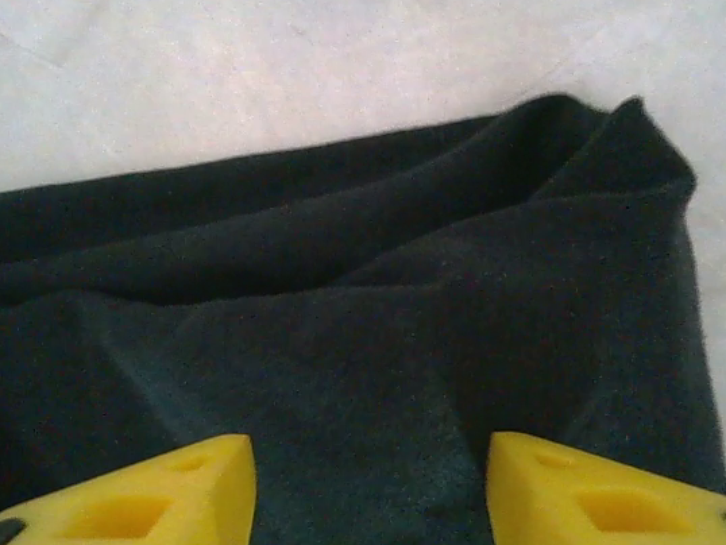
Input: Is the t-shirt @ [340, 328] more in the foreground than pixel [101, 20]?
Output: Yes.
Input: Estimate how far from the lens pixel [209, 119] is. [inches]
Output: 5.4
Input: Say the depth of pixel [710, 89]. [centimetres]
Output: 10.6
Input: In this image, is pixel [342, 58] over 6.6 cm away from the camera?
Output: Yes.
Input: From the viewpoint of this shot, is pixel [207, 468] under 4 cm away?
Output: No.
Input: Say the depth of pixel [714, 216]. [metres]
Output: 0.112
